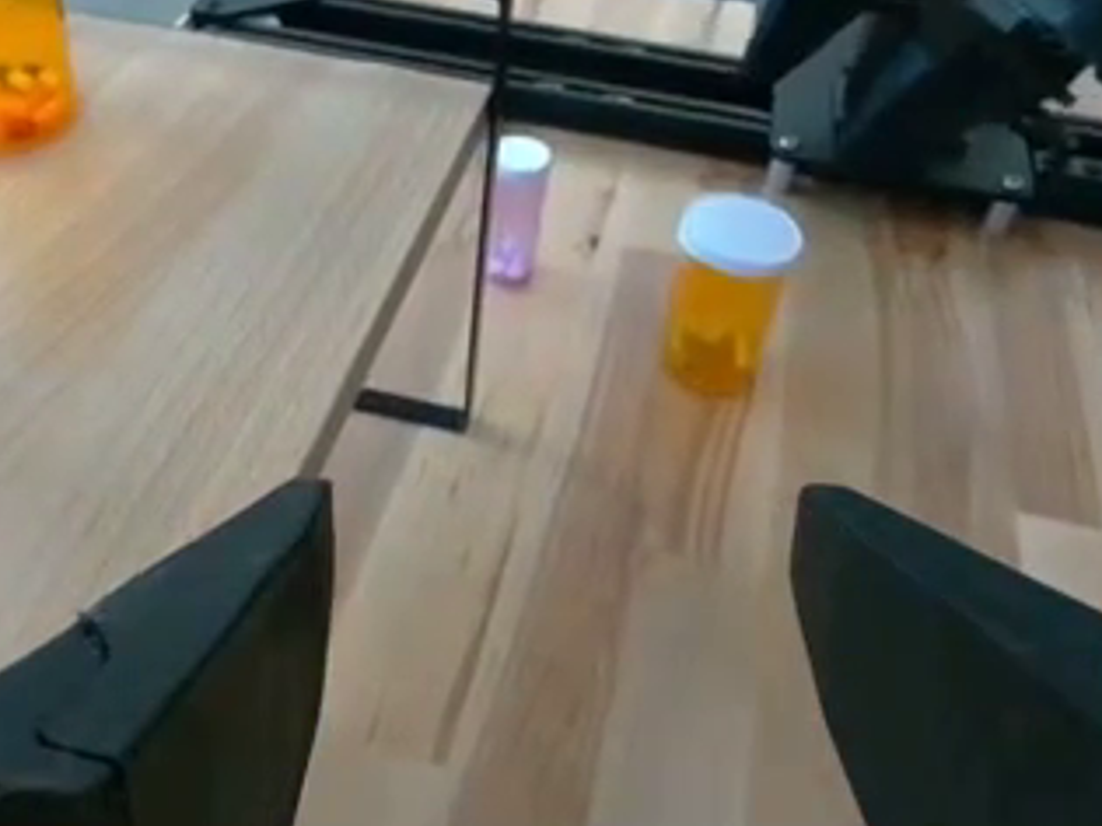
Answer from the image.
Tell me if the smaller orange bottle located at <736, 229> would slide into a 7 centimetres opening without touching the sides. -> yes
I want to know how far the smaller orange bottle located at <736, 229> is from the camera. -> ~42.5 centimetres
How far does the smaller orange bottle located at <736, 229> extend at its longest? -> ~8.1 centimetres
